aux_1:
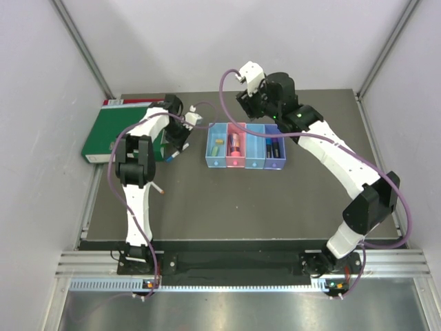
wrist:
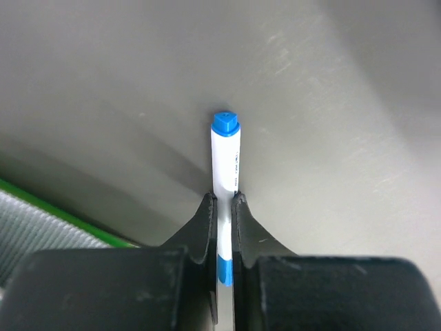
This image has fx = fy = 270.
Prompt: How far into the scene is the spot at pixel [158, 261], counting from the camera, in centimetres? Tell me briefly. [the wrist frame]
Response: About 3.3 cm.

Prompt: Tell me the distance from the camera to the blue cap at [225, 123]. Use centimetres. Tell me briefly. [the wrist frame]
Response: Approximately 11.2 cm.

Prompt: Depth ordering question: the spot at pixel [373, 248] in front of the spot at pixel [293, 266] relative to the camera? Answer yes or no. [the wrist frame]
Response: No

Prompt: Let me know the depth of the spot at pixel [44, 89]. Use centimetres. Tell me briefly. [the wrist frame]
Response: 11.0 cm, roughly.

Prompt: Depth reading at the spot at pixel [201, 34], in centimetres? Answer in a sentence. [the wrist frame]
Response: I'd estimate 10.2 cm.

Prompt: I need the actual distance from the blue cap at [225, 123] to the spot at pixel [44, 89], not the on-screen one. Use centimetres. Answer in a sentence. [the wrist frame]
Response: I get 7.6 cm.

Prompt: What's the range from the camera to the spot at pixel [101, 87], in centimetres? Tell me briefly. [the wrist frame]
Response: Roughly 11.1 cm.

